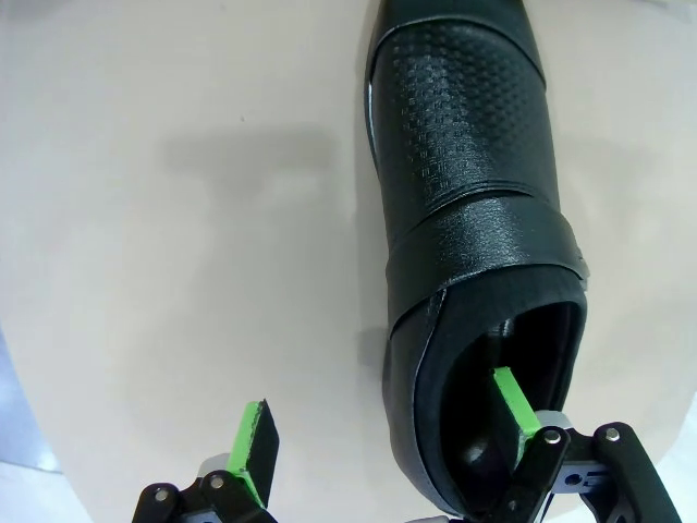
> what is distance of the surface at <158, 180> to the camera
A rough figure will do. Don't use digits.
Seventeen centimetres
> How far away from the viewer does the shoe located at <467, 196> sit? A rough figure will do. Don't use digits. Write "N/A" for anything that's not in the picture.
Twelve centimetres
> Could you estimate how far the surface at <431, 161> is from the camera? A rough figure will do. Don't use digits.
Twelve centimetres
